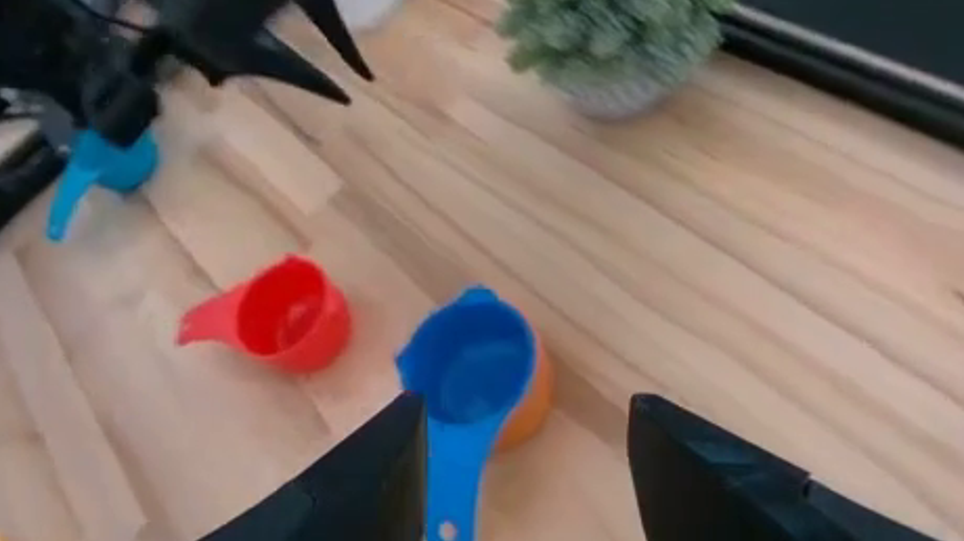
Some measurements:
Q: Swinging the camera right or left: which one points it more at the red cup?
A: left
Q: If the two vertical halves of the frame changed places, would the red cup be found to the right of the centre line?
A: yes
